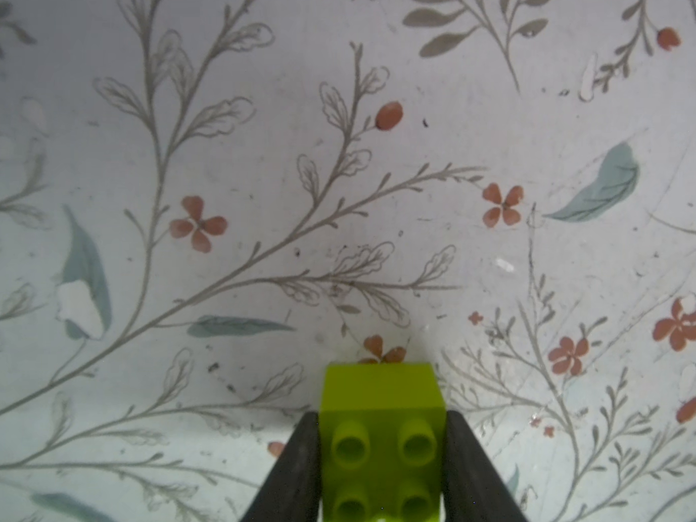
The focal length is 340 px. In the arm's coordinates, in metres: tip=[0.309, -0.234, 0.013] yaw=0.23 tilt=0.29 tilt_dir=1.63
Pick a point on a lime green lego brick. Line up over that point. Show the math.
Lime green lego brick: at (380, 389)
Spot straight below the gripper: (386, 427)
Gap right in the image ≈ -0.002 m
Gap up in the image ≈ 0.014 m
Image right, in the arm's axes = (cos(yaw), sin(yaw)) = (cos(0.23), sin(0.23)) = (0.974, 0.228)
Image up, in the arm's axes = (-sin(yaw), cos(yaw)) = (-0.228, 0.974)
Move = gap right · image right + gap up · image up = -0.002 · (0.974, 0.228) + 0.014 · (-0.228, 0.974) = (-0.005, 0.013) m
Goal = tip + move = (0.309, -0.234) + (-0.005, 0.013) = (0.304, -0.221) m
Length of the move = √((-0.005)² + 0.013²) = 0.014 m
Lined up before the move (within 0.02 m)? 0.014 < 0.02, so yes
